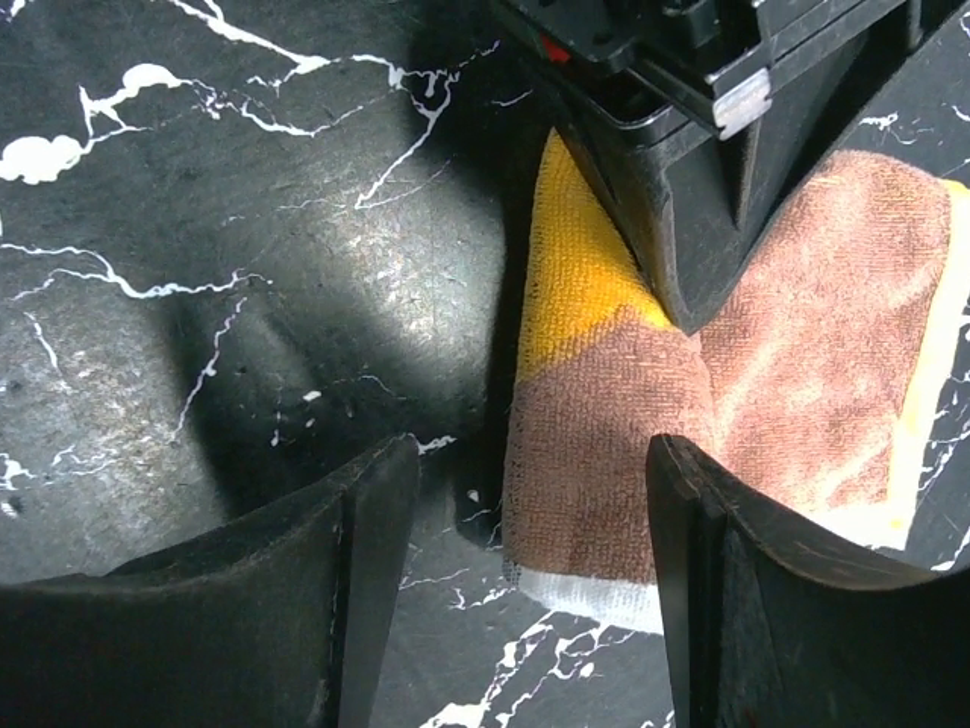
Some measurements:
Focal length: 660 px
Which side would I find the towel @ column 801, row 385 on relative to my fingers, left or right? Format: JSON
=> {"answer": "right"}
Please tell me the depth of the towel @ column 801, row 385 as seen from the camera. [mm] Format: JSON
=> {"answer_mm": 204}
